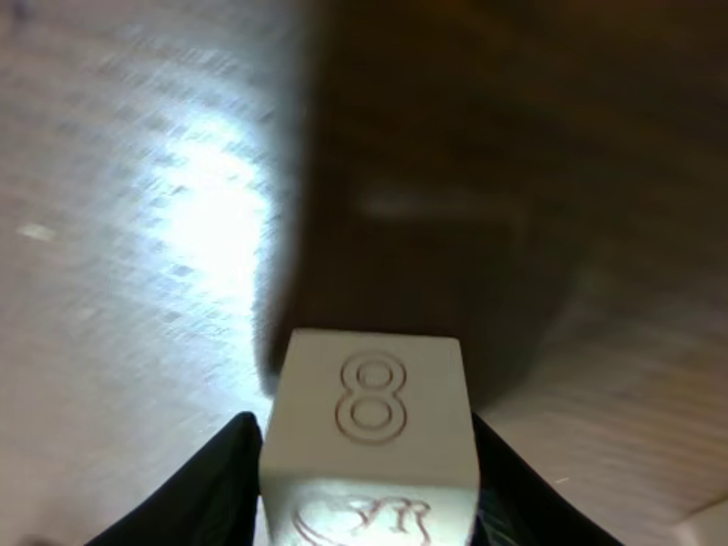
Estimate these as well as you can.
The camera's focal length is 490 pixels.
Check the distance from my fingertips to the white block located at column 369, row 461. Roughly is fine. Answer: 3 cm
